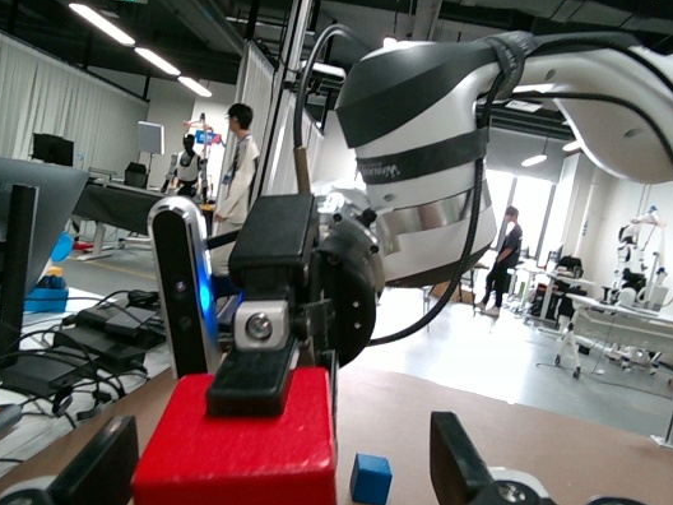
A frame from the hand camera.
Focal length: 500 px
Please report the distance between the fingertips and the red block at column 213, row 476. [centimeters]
Something like 4.7 cm.
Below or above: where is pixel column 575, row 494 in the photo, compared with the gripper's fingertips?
In the photo, pixel column 575, row 494 is below the gripper's fingertips.
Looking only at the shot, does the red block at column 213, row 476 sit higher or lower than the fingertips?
In the shot, the red block at column 213, row 476 appears lower than the fingertips.
